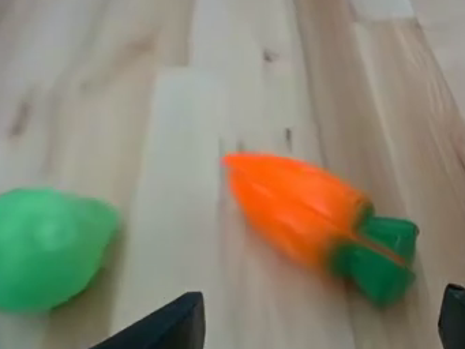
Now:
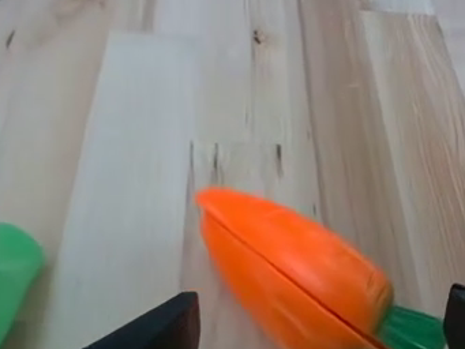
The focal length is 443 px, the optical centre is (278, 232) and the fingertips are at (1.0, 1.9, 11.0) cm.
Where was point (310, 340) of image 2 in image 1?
[308, 239]
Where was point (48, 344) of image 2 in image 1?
[123, 281]
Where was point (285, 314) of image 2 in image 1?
[290, 225]
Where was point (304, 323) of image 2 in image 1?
[302, 227]
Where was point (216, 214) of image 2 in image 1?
[241, 170]
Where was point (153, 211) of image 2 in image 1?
[195, 186]
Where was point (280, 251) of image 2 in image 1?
[285, 184]
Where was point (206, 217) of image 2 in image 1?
[234, 174]
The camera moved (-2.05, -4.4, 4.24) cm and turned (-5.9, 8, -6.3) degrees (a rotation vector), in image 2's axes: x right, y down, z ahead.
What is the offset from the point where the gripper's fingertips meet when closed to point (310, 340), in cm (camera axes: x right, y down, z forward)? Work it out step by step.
Match in image 1: (308, 239)
Lens distortion: small
Corrected for the turn = (308, 239) rotated by (5.9, -8, 6.3) degrees = (248, 193)
Shift in y = 193 − 340 = -147 px
Pixels from centre = 193 − 232 = -39 px
Depth = (focal length × move down − pixels from centre × move ahead) ÷ shift = (443 × (-4.4) − (-39) × 4.24) ÷ (-147) = (-1949.2 − (-165.36)) ÷ (-147) = -1783.84 ÷ (-147) = 12.1 cm
Right of the camera = (x − centre x) × depth ÷ focal length = (310 − 278) × 12.1 ÷ 443 = 0.9 cm
Down from the camera = (y − centre y) × depth ÷ focal length = (340 − 232) × 12.1 ÷ 443 = 2.9 cm
From the fingertips = (right, down, depth) − fingertips = (0.9, 2.9, 12.1) − (1.0, 1.9, 11.0) = (-0.1, 1.0, 1.1) cm
Would closing now pinch that exact spot? maybe
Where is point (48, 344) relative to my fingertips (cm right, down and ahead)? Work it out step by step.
Match in image 1: (123, 281)
Lens distortion: small
Corrected for the turn = (123, 281) rotated by (5.9, -8, 6.3) degrees = (48, 215)
Shift in y = 215 − 344 = -129 px
Pixels from centre = 215 − 232 = -17 px
Depth = (focal length × move down − pixels from centre × move ahead) ÷ shift = (443 × (-4.4) − (-17) × 4.24) ÷ (-129) = (-1949.2 − (-72.08)) ÷ (-129) = -1877.12 ÷ (-129) = 14.6 cm
Right of the camera = (x − centre x) × depth ÷ focal length = (48 − 278) × 14.6 ÷ 443 = -7.6 cm
Down from the camera = (y − centre y) × depth ÷ focal length = (344 − 232) × 14.6 ÷ 443 = 3.7 cm
From the fingertips = (right, down, depth) − fingertips = (-7.6, 3.7, 14.6) − (1.0, 1.9, 11.0) = (-8.6, 1.8, 3.6) cm
Would closing now pinch that exact spot? no
